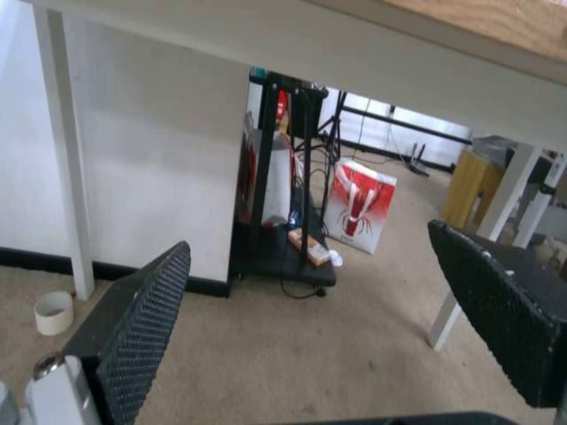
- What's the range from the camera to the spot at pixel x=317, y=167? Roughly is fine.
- 2.15m
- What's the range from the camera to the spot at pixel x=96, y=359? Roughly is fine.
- 0.06m
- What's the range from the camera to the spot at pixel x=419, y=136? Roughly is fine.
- 2.98m
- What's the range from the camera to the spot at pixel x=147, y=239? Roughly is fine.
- 0.91m
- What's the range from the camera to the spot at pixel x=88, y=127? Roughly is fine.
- 0.77m
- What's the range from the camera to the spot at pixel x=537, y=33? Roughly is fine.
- 0.16m
